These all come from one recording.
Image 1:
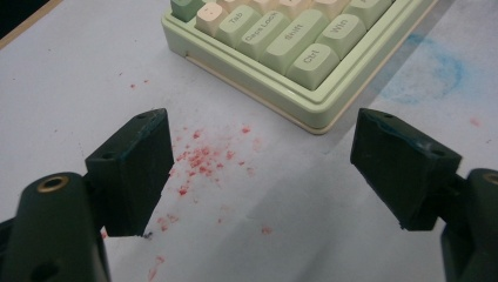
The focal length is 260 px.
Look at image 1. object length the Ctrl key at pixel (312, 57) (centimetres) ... 2.3
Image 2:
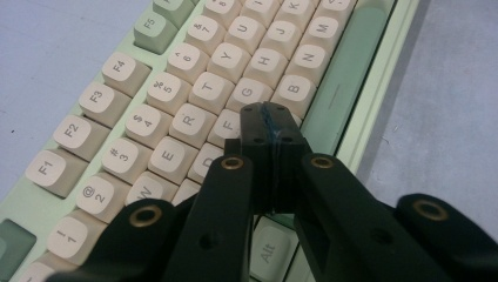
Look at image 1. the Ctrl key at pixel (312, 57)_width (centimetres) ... 1.6
